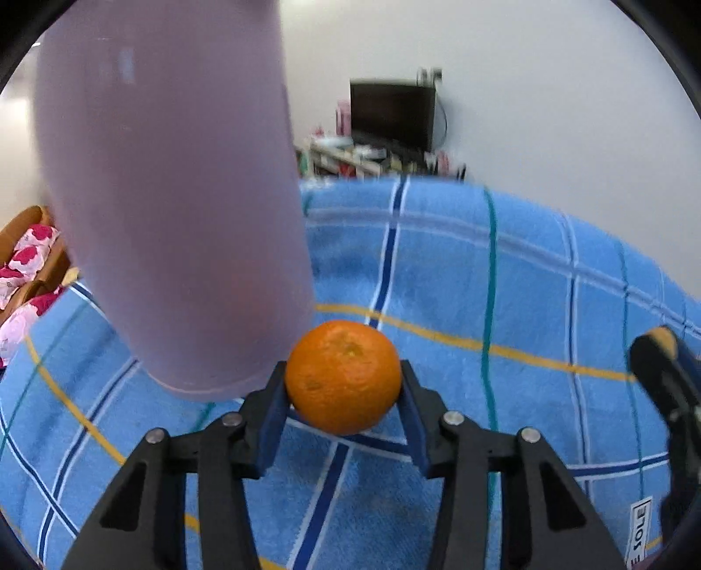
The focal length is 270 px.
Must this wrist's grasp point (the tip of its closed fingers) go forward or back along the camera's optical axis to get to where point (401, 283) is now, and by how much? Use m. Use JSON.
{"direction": "forward", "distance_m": 0.059}

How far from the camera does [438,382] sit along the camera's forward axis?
0.145 m

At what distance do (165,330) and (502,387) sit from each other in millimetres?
191

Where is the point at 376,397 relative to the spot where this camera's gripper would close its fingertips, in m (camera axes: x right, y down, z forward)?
(0.012, 0.000, -0.040)

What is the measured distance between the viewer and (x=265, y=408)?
0.276 ft

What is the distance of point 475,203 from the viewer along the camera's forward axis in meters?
0.193

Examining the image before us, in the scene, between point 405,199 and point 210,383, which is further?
point 405,199

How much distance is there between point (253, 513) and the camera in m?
0.092

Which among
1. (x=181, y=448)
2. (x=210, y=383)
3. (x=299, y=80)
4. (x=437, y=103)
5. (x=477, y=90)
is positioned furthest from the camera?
(x=299, y=80)

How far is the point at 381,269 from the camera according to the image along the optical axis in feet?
0.642

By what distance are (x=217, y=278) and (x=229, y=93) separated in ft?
0.241

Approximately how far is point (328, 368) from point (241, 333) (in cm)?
5.7

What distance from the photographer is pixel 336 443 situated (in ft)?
0.403

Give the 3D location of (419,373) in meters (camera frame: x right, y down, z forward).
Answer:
(0.045, 0.043, 0.149)

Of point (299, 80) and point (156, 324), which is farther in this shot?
point (299, 80)

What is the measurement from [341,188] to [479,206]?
121mm

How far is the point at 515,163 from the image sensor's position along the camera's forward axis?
40.07 inches

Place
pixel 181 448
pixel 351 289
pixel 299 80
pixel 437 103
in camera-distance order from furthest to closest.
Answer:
pixel 299 80
pixel 437 103
pixel 351 289
pixel 181 448

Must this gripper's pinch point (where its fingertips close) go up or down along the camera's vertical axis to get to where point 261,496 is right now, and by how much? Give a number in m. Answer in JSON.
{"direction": "down", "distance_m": 0.060}

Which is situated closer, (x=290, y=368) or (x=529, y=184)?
(x=290, y=368)

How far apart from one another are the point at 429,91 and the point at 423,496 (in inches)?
64.94

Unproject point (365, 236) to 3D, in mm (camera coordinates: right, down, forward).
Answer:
(17, -49, 203)

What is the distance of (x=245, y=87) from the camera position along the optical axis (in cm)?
6.9

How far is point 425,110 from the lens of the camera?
1185 mm

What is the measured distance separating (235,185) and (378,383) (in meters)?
0.090

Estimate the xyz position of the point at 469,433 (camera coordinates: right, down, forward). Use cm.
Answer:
(3.8, 4.1, 6.8)

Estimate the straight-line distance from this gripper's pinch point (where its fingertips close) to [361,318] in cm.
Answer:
5.5
